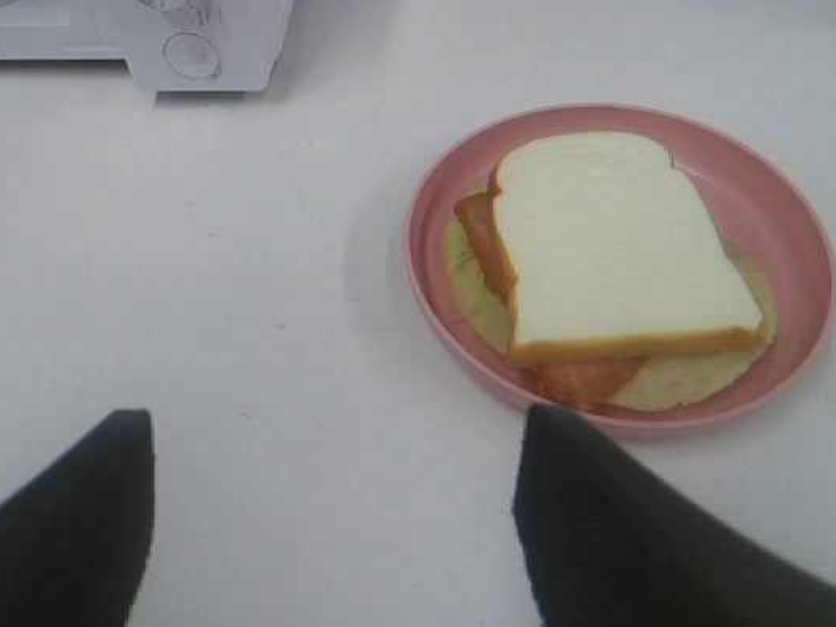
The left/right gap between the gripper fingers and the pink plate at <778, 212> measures 9.4 inches right.
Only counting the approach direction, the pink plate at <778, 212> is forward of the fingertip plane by 11.5 inches.
